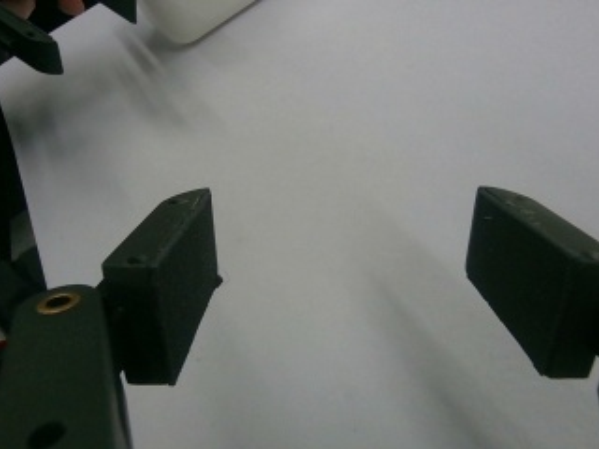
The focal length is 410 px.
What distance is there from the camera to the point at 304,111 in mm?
253

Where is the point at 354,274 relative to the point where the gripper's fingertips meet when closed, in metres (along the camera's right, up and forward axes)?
(0.011, -0.015, 0.066)

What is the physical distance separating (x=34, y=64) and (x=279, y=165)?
14.4cm

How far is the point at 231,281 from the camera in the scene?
0.648 ft

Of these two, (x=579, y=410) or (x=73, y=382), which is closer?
(x=73, y=382)

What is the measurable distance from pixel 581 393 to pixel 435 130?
13.4 cm

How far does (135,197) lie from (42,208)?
0.269 ft

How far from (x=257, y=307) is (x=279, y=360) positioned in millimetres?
27

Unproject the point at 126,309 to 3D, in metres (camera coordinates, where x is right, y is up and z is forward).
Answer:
(-0.031, -0.015, 0.075)

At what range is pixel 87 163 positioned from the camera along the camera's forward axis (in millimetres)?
300

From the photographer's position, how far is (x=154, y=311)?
0.243 ft

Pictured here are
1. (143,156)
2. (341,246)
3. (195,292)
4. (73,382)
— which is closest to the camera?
(73,382)

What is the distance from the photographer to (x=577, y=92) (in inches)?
7.60

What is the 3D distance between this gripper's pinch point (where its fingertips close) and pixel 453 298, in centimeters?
7.0

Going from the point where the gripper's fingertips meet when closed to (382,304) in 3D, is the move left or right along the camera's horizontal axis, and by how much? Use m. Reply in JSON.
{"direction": "right", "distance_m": 0.021}

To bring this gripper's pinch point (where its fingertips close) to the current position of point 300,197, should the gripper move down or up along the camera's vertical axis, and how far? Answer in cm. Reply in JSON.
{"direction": "up", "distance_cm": 2.1}

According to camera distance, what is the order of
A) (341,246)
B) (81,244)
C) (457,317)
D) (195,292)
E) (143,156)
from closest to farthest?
(195,292) < (457,317) < (341,246) < (81,244) < (143,156)

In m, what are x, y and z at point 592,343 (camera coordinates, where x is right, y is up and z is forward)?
(0.054, -0.022, 0.073)

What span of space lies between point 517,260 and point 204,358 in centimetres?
13.9

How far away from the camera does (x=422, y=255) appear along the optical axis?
0.173 metres

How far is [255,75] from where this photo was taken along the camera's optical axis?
29.3 centimetres

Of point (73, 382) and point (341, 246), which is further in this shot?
point (341, 246)

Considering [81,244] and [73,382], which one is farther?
[81,244]

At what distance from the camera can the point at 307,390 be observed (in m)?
0.157

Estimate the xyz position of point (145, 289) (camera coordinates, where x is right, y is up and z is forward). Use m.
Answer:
(-0.027, -0.011, 0.073)

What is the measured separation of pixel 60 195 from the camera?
0.289 metres

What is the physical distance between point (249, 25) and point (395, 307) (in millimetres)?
278
